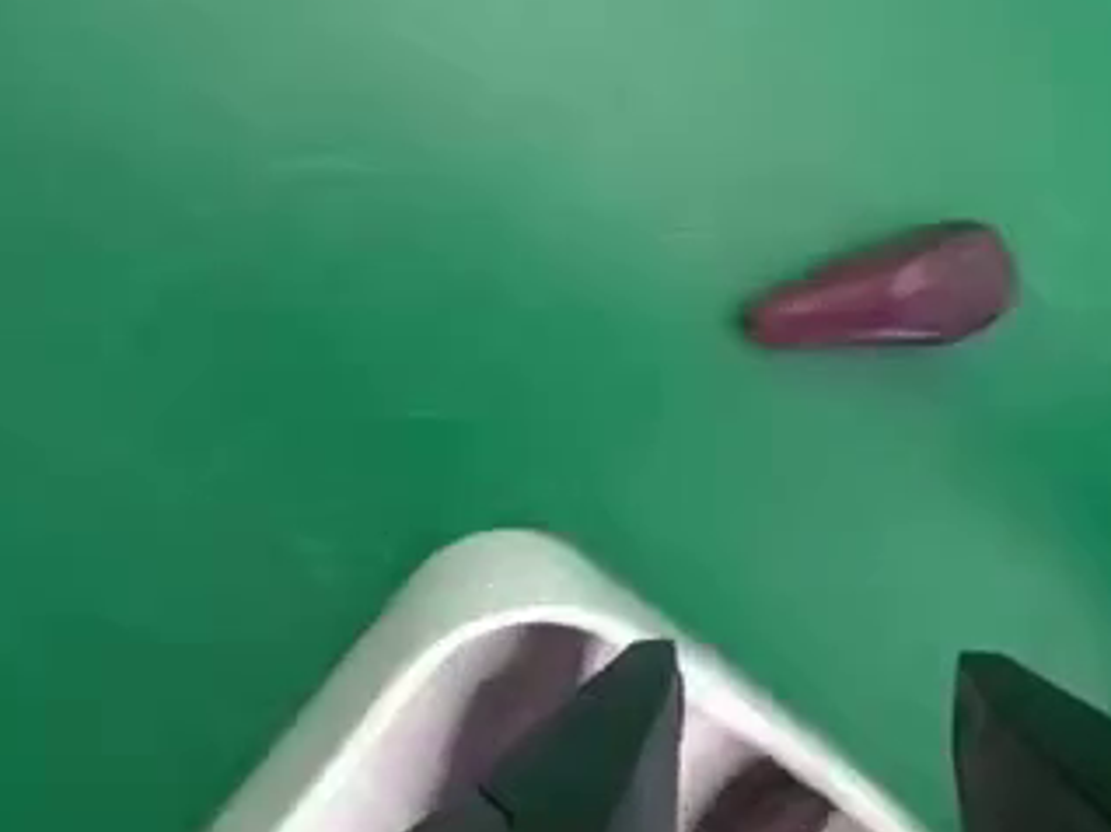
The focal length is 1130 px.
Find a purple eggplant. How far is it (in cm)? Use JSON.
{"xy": [920, 291], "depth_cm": 23.3}
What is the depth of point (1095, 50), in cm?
24.8
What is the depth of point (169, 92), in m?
0.21
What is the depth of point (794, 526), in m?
0.26
